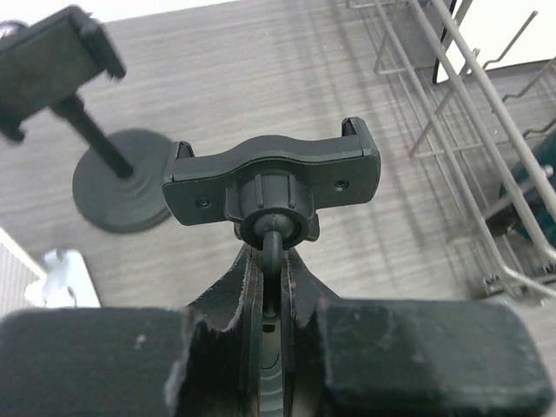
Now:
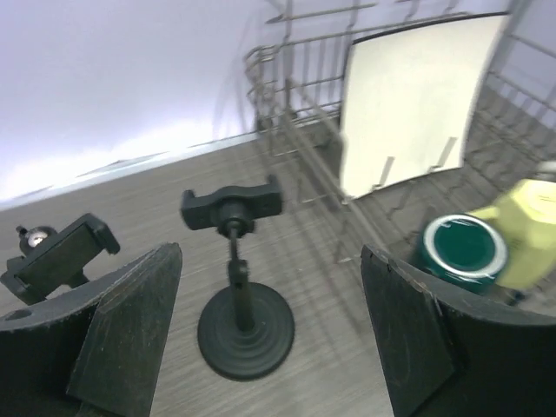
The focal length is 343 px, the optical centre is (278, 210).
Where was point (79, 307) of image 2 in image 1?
on the gripper
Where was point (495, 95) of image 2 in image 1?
out of view
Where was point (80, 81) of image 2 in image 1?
out of view
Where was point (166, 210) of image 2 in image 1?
[205, 62]
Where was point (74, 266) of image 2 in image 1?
[60, 85]
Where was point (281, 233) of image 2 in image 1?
[343, 110]
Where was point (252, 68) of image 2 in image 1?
out of view
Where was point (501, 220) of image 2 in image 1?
out of view
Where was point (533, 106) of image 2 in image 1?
out of view
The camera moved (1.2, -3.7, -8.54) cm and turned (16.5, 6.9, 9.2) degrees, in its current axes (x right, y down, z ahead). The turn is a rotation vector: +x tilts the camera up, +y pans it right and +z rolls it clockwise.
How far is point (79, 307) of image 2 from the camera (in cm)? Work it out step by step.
In image 1: it moves with the camera, so can't triangulate
Depth by eye: about 7.8 cm
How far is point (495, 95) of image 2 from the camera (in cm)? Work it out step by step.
In image 1: out of view, so can't triangulate
Depth by eye: about 70.9 cm
